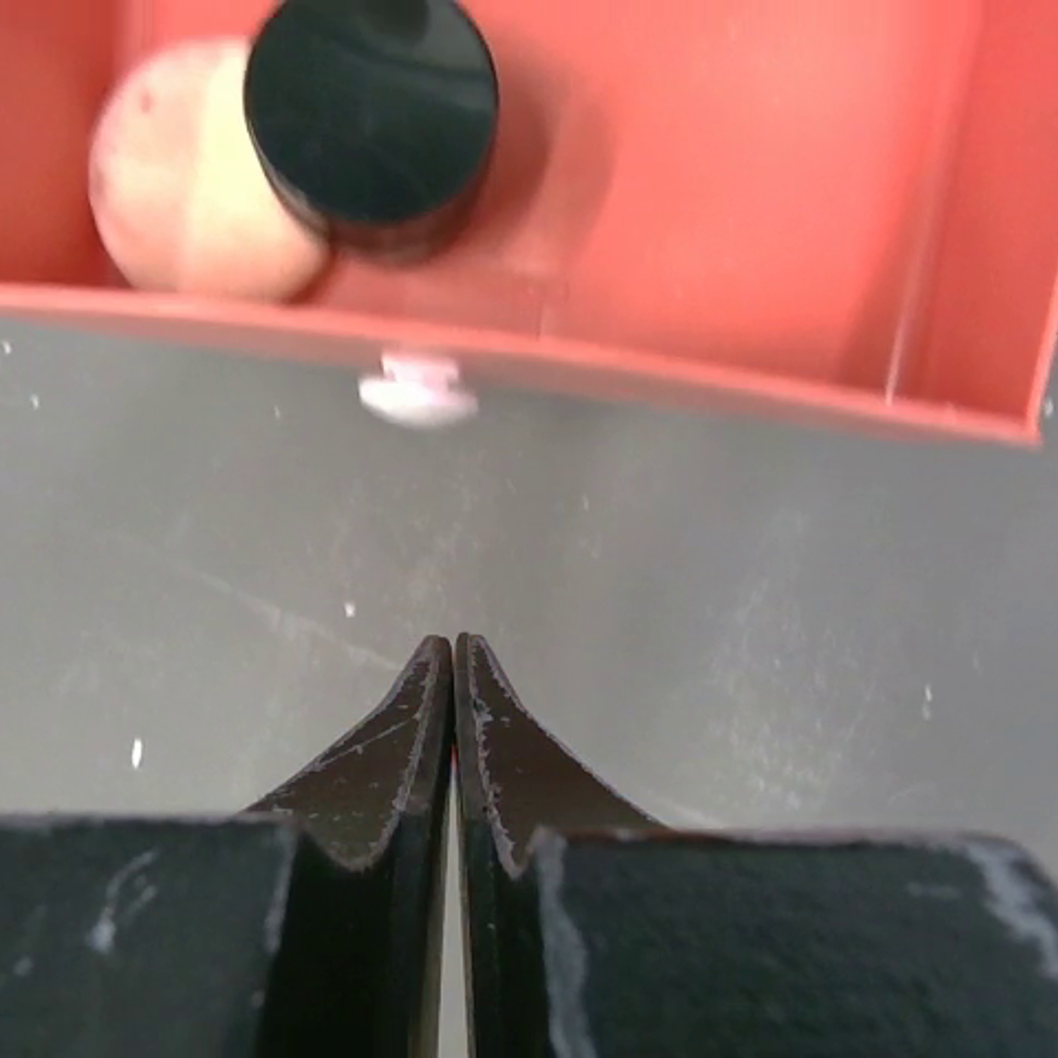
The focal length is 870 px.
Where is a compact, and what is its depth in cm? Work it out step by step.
Pixel: (371, 93)
Edges: (250, 130), (494, 130)
Size in the image = 494 - 250 = 244 px
True size: about 4.3 cm
Distance from the camera = focal length * true size / size in the image = 870 * 4.3 / 244 = 15.3 cm
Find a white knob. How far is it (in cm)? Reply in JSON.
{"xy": [419, 395], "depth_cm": 14.8}
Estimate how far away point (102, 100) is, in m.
0.190
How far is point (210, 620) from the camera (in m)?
0.280
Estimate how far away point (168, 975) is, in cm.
3.1
